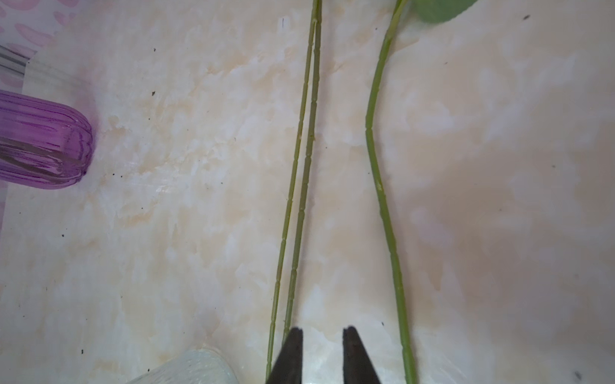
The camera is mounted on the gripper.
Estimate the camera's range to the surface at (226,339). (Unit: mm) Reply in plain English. From where the picture was taken, the surface at (226,339) is about 197 mm away.
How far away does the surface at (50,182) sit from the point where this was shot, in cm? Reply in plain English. The range from the camera to the surface at (50,182) is 34.2 cm.
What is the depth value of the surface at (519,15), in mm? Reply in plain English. The surface at (519,15) sits 129 mm from the camera.
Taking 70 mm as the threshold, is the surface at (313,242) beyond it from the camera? Yes.
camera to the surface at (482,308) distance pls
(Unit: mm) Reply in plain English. From the viewpoint of this photo, the surface at (482,308) is 119 mm away.
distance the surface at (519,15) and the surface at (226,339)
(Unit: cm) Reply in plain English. In the real scene, the surface at (519,15) and the surface at (226,339) are separated by 27.1 cm, point to point.
